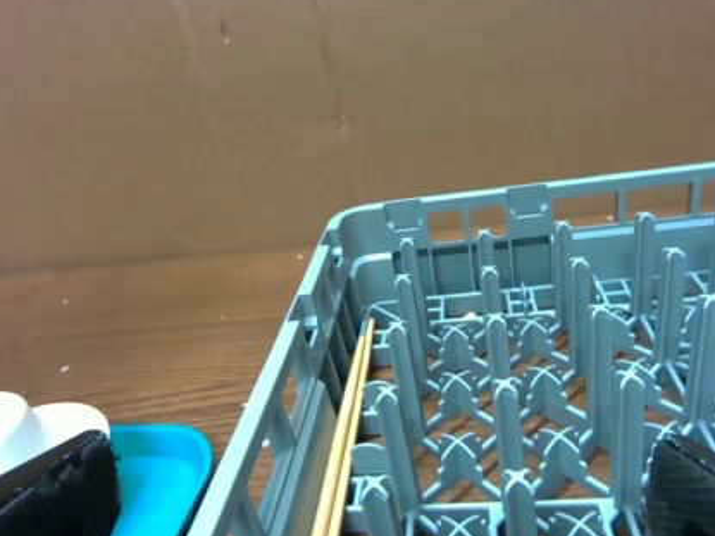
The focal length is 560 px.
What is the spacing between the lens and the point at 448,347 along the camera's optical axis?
1.327ft

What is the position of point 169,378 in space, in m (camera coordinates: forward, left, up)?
(0.470, 0.155, -0.091)

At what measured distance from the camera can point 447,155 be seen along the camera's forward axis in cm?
58.9

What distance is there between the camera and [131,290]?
2.119 ft

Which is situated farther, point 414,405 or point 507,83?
point 507,83

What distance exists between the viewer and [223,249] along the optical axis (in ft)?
2.256

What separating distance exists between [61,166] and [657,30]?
661mm

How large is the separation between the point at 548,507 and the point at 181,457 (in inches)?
9.19

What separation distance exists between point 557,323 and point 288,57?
0.372 meters

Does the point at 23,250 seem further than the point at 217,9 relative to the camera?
Yes

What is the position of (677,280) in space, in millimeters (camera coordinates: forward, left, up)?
(333, -197, -7)

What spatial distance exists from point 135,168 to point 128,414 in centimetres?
32.8

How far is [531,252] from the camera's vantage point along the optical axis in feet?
1.414

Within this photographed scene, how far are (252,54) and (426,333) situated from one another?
0.347 m

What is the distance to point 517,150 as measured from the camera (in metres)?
0.574

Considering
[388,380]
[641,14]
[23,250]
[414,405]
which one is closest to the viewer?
[414,405]

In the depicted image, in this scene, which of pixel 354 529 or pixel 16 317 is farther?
pixel 16 317

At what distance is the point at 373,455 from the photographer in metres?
0.305

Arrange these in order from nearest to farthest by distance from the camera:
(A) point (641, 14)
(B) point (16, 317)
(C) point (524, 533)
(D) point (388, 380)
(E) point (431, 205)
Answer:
(C) point (524, 533) → (D) point (388, 380) → (E) point (431, 205) → (A) point (641, 14) → (B) point (16, 317)

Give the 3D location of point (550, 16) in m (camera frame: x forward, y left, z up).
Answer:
(0.511, -0.181, 0.236)

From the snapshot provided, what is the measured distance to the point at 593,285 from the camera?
16.57 inches

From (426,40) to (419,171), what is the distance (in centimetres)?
13.3

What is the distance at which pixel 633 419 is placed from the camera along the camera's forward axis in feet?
0.839
